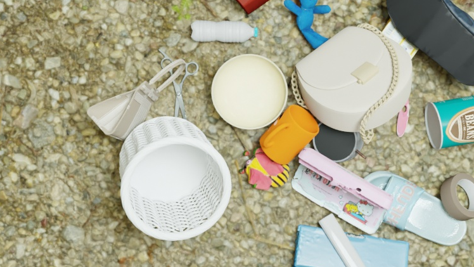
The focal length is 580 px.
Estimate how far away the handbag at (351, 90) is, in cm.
114.5
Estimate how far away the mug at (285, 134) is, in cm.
114.6
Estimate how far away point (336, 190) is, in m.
1.093
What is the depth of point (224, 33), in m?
1.182
